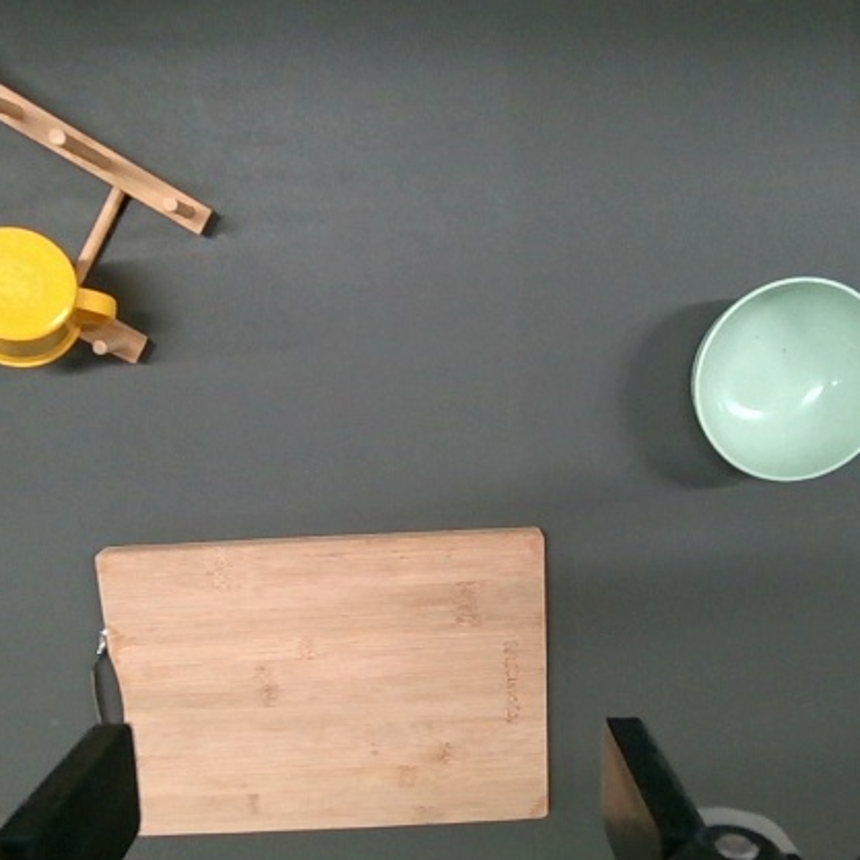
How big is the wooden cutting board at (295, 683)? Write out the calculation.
Real size ≈ 32.6 cm
Edge pixels: (121, 691), (546, 673)
Size in the image = √((546 − 121)² + (691 − 673)²) = 425 px
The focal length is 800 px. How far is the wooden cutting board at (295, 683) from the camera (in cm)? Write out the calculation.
Distance = focal length × real size / size in the image = 800 × 32.6 / 425 = 61.4 cm
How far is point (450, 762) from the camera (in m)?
0.625
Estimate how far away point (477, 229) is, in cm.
55.4
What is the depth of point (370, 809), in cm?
63.3
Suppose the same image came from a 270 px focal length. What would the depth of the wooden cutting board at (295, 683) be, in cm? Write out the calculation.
Distance = focal length × real size / size in the image = 270 × 32.6 / 425 = 20.7 cm
